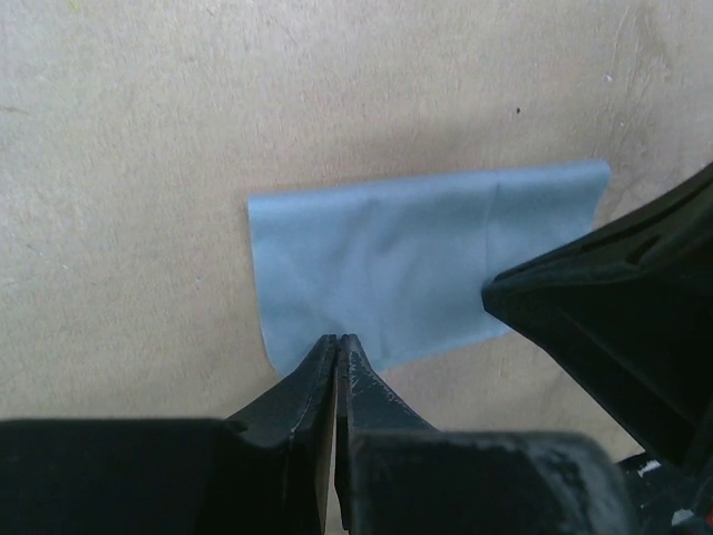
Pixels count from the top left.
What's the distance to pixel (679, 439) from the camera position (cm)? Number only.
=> 11.4
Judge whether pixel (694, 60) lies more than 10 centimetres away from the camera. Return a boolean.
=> true
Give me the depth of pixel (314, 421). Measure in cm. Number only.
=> 7.6
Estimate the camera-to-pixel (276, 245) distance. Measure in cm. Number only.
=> 14.1
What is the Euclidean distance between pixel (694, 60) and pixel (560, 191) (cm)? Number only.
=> 9.4
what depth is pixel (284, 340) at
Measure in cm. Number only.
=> 14.8
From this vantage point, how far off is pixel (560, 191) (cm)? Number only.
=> 17.1
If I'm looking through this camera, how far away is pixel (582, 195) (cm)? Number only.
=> 17.6
